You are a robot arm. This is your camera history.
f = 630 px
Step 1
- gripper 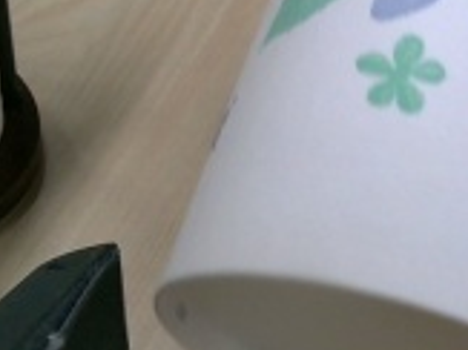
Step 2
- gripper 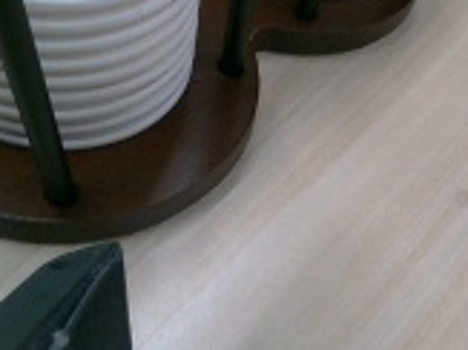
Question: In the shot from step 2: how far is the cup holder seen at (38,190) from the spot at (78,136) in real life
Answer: 0.7 in.

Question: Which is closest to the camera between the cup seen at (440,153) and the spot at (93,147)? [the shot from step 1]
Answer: The cup seen at (440,153).

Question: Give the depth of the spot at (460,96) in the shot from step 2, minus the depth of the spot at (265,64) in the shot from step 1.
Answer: 5.3 in.

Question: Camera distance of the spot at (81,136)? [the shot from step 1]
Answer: 9.6 in.

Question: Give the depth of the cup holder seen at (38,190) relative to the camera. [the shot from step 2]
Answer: 6.3 in.

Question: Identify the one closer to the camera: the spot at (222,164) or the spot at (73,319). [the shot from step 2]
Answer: The spot at (73,319).

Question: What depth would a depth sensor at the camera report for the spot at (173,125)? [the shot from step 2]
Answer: 7.0 in.

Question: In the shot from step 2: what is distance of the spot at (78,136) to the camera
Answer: 6.4 in.

